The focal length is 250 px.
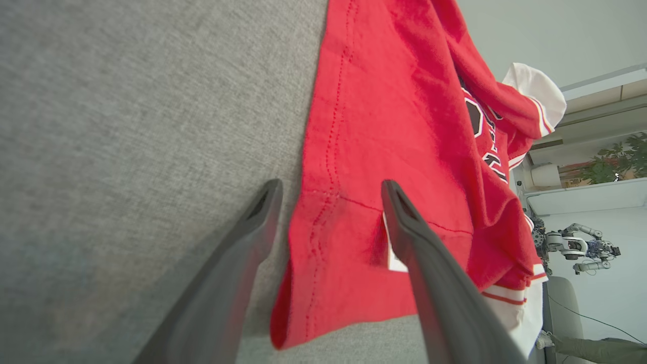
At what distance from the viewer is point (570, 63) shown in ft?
2.128

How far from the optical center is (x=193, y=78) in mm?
77

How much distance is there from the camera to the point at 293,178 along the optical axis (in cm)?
10.2

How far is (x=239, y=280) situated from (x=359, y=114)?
9.3 centimetres

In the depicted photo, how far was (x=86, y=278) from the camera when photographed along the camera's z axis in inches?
2.46

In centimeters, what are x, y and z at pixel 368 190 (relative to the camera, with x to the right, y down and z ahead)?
(2.3, 0.8, 12.5)

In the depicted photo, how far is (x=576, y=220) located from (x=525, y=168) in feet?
3.210

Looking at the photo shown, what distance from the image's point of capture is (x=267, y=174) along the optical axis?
0.094 metres

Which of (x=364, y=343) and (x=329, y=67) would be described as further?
(x=364, y=343)

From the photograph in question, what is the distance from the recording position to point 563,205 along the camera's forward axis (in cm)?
256.8

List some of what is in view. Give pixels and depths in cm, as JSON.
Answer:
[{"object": "hem", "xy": [326, 152], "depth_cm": 11.1}]

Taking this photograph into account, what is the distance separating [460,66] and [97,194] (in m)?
0.257

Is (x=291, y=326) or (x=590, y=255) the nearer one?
(x=291, y=326)

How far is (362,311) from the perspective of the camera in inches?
4.97

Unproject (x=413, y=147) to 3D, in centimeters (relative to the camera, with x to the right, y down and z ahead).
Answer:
(5.7, -1.8, 15.8)

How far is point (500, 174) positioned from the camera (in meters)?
0.220

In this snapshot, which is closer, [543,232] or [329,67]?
[329,67]

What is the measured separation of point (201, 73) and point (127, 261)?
0.061m
